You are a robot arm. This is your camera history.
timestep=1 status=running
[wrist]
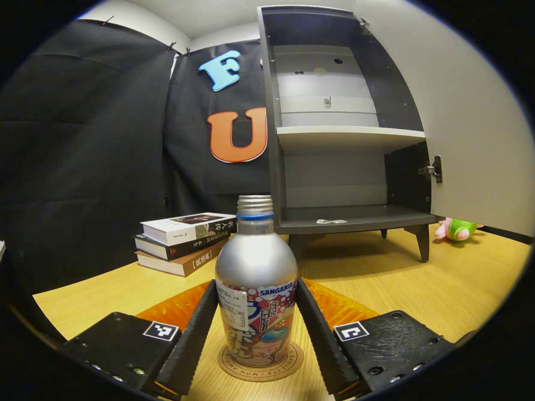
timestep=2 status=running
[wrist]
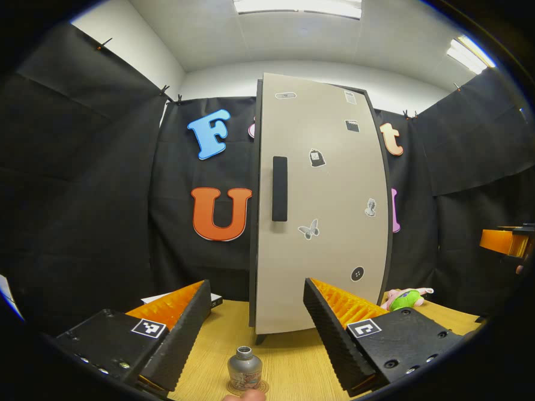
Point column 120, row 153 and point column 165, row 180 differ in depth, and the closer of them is point column 120, row 153.
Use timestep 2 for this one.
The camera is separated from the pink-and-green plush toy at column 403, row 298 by 0.423 metres.
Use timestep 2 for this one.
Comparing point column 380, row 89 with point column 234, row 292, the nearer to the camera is point column 234, row 292.
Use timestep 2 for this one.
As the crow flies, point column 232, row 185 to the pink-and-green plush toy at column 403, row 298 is 0.895 metres.
